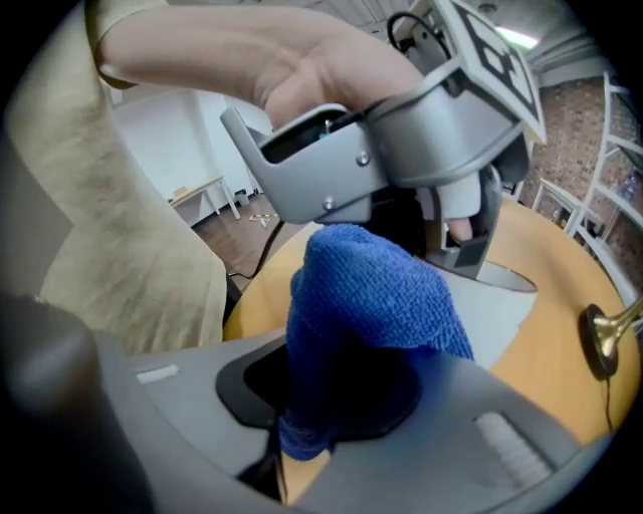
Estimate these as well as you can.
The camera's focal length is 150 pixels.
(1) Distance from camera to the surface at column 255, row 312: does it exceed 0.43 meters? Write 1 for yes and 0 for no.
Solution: 0
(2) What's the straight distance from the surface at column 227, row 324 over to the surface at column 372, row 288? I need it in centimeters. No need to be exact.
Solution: ~21 centimeters.
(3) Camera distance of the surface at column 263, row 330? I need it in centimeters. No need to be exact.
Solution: ~16 centimeters.
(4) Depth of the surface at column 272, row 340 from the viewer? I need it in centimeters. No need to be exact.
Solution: ~8 centimeters.
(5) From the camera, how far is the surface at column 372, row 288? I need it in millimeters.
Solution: ~57 millimeters.
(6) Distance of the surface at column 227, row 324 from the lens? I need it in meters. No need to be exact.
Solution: ~0.18 meters.
